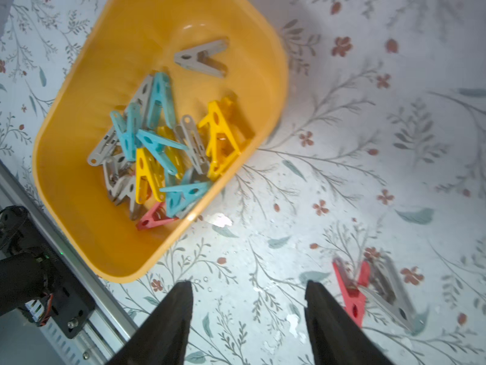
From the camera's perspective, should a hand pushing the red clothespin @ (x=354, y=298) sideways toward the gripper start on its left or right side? right
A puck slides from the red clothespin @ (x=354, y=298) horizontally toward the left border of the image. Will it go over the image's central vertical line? yes
